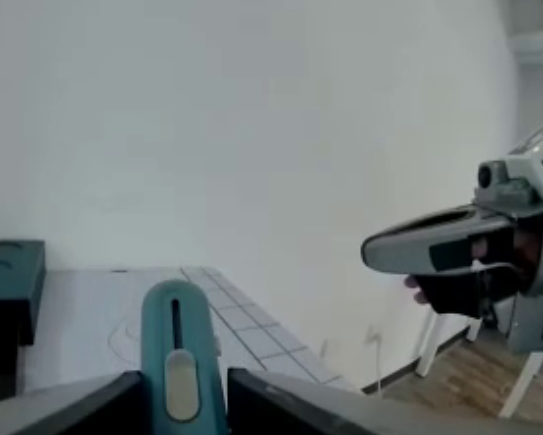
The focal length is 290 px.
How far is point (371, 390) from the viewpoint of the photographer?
1.225 meters

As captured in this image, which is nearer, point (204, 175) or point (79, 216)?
point (79, 216)

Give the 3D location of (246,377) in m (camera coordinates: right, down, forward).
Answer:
(-0.006, 0.052, 0.090)

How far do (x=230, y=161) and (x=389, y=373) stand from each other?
1.214 m

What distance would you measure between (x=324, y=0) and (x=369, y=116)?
0.338 metres

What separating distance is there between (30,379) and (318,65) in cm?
84.5

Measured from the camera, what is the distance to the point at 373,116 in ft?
2.883

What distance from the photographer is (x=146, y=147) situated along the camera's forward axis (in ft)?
1.721

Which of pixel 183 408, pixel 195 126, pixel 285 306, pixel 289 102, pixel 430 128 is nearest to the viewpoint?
pixel 183 408

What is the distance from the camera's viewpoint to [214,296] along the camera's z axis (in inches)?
20.33

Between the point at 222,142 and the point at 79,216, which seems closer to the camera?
the point at 79,216

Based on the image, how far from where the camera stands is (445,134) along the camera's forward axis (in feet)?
3.809

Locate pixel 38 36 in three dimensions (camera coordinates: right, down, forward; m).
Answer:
(-0.384, -0.338, 0.369)

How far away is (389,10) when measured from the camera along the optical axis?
2.870ft

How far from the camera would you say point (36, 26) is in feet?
1.190

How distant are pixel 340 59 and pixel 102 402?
2.903 feet

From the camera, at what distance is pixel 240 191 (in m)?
0.661

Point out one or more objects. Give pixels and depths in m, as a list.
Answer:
- utility knife (183, 420): 0.081 m
